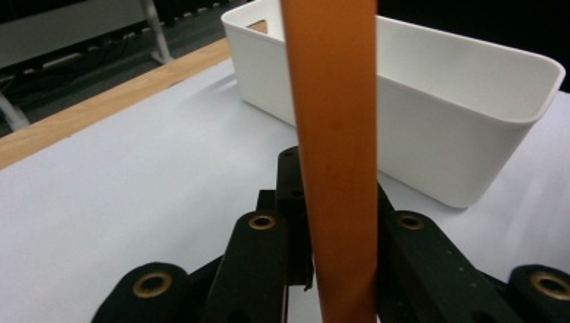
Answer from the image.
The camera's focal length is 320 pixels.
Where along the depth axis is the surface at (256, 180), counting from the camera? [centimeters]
approx. 28.2 centimeters
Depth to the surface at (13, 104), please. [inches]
approx. 62.1 inches
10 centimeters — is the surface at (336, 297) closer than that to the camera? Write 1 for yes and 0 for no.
1
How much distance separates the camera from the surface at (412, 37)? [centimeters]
approx. 28.0 centimeters
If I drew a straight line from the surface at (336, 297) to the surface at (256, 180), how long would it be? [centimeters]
approx. 21.4 centimeters
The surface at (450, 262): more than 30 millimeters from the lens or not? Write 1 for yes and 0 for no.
1
